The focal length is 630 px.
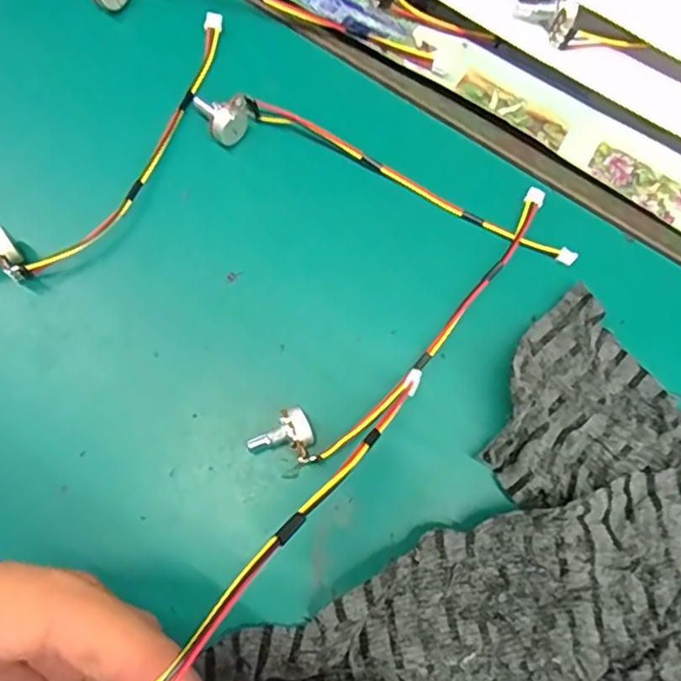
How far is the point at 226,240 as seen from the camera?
272 mm

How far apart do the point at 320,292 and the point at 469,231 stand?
0.229 feet

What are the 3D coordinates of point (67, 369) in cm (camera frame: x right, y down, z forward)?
(-11.0, 1.2, 25.2)

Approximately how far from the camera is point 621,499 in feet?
0.784

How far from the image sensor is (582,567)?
231mm

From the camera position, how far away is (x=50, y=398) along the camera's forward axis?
0.249m

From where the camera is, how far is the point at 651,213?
275 mm

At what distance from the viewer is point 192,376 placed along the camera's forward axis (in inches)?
10.04

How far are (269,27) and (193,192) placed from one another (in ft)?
0.288

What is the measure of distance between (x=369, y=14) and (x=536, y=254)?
0.137m

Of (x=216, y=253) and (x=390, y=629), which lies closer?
(x=390, y=629)

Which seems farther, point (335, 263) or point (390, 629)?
point (335, 263)

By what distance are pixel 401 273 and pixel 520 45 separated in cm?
12.4

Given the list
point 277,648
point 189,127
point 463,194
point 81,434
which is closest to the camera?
point 277,648

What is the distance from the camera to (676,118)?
0.288 metres

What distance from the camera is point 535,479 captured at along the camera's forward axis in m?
0.235

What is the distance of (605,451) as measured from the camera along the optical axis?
0.830 feet

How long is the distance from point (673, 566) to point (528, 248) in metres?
0.135

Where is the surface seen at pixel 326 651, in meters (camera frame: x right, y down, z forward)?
(-0.005, 0.108, 0.220)

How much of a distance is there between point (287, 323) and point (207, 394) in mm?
44

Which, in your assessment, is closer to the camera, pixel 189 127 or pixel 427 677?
pixel 427 677

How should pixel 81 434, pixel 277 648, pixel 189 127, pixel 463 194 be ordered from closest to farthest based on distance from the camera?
pixel 277 648, pixel 81 434, pixel 189 127, pixel 463 194

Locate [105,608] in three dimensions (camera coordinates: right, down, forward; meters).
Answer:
(-0.052, 0.060, 0.140)
